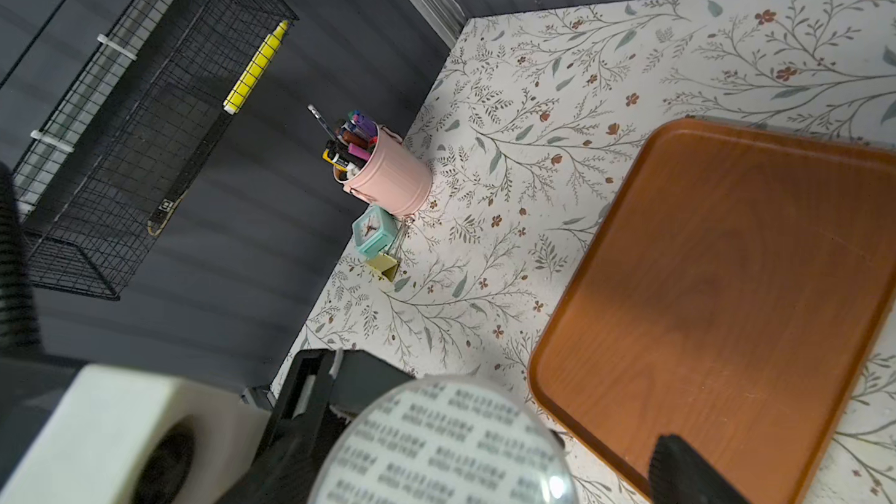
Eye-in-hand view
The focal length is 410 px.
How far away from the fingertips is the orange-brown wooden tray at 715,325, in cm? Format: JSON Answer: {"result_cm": 31.0}
